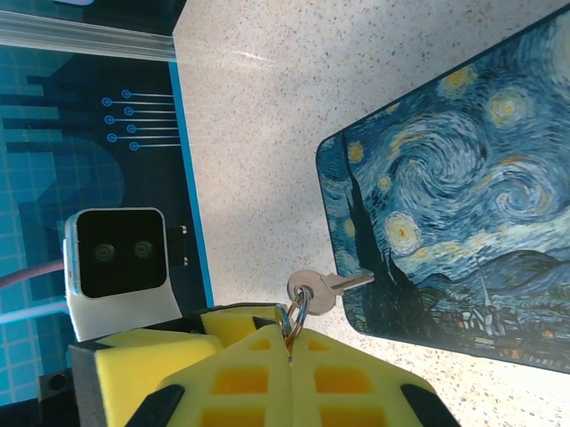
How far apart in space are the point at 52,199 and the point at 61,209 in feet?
0.074

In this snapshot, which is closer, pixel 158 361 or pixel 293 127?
pixel 158 361

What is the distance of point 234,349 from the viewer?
78 millimetres

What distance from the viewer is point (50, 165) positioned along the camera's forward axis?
24.93 inches

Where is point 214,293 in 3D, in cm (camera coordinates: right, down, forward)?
(-13.9, 14.7, 67.2)

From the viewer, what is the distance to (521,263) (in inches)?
5.37

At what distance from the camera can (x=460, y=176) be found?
15.3 centimetres

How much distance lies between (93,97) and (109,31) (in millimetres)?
133

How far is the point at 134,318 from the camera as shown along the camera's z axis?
6.69 inches

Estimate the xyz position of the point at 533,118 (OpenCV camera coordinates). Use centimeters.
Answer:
(9.1, -3.6, 12.6)

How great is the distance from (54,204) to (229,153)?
35.5cm

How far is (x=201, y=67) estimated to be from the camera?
23.14 inches

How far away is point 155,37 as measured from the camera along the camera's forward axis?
28.49 inches

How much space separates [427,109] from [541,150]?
5.2 centimetres

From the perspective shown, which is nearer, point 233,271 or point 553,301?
point 553,301

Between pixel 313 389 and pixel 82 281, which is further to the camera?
pixel 82 281

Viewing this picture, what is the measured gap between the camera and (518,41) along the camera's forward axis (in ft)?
0.417
